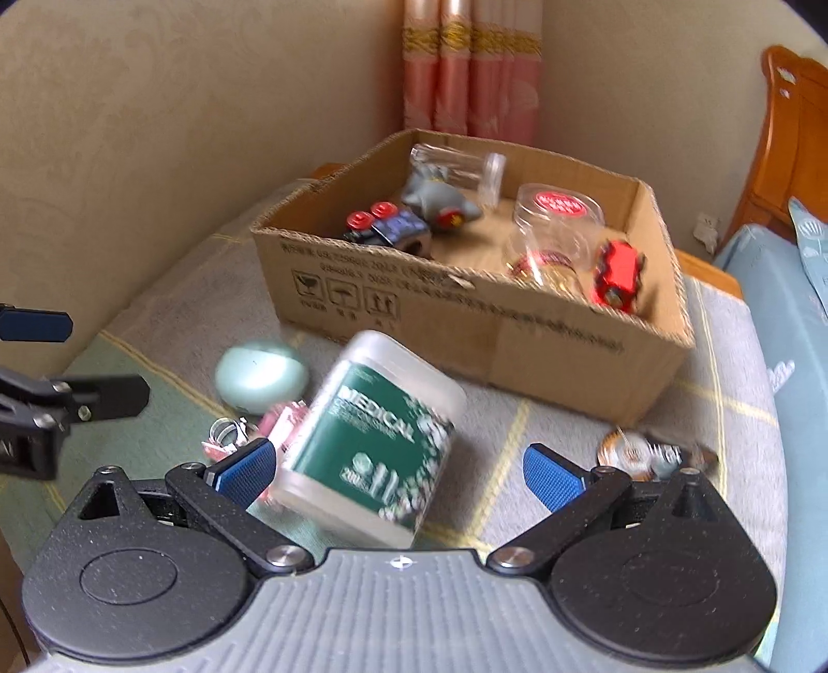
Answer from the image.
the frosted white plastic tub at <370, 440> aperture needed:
6.3 cm.
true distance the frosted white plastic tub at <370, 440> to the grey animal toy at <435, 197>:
20.4 cm.
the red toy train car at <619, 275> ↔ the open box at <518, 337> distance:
8.3 cm.
